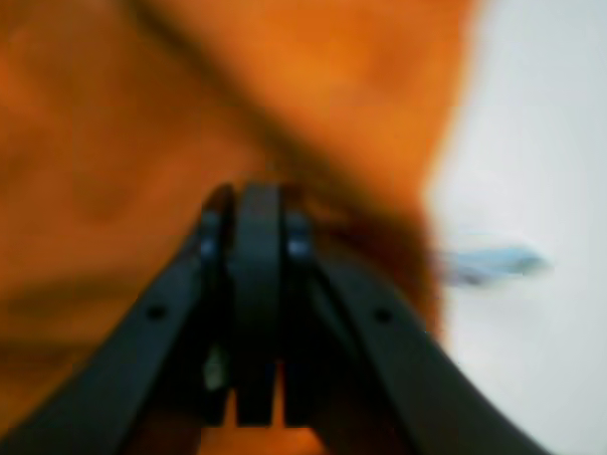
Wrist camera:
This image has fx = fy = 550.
The distance from the camera to the point at x=54, y=282 is 14.0 centimeters.
From the viewpoint of this photo, the point at x=155, y=254 is 14.1 centimeters away.
In camera coordinates, the point at x=270, y=101 has a depth of 14.8 centimeters.
